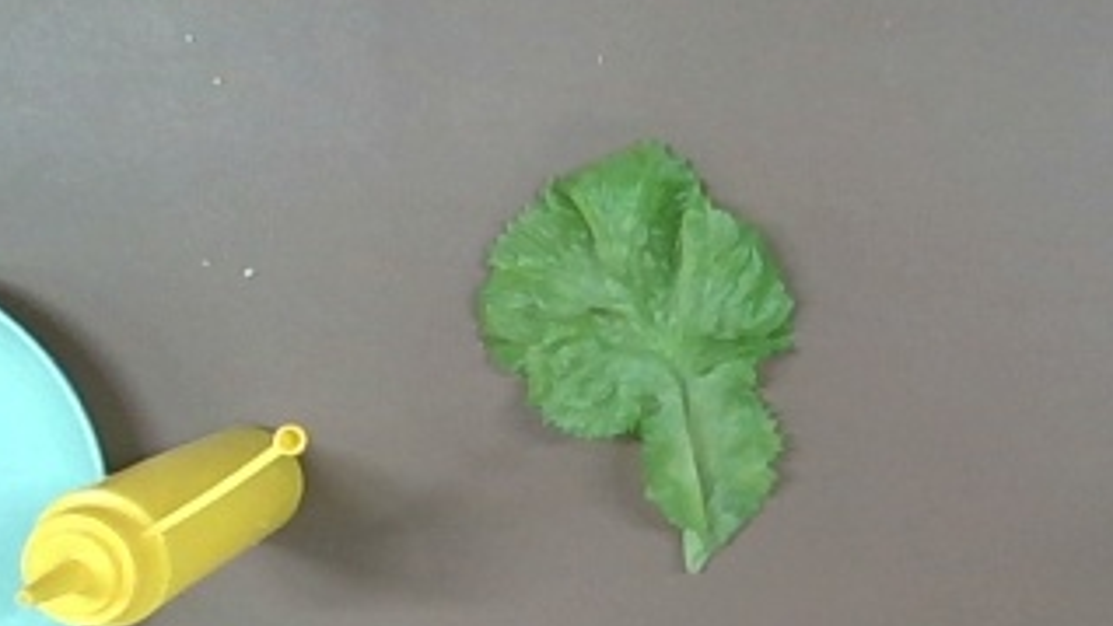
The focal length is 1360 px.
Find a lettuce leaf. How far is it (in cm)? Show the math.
Pixel: (631, 302)
Opposite edges: (535, 204), (777, 457)
Apparent size = √((777 - 535)² + (457 - 204)²) = 350 px
Real size ≈ 14.1 cm
Distance from the camera = focal length × real size / apparent size = 1360 × 14.1 / 350 = 54.8 cm
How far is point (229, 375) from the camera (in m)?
0.566
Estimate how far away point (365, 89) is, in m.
0.542
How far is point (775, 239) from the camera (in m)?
0.547
